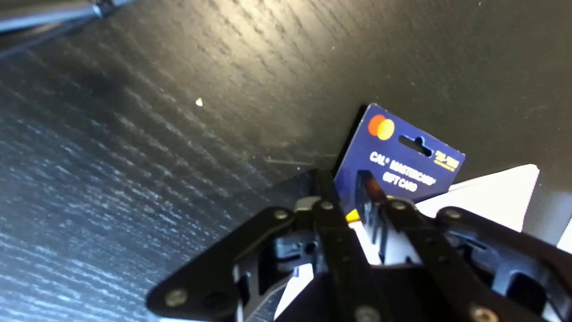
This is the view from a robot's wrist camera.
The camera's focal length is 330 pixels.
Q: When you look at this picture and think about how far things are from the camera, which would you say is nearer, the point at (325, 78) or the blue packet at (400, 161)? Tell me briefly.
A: The closer one is the point at (325, 78).
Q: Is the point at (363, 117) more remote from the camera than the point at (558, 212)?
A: Nope.
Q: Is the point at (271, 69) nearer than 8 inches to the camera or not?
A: Yep.
